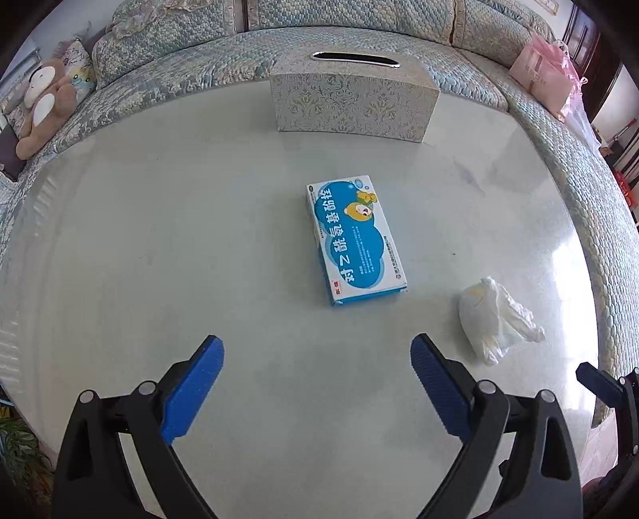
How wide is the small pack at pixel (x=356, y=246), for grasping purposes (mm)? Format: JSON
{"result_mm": 62}
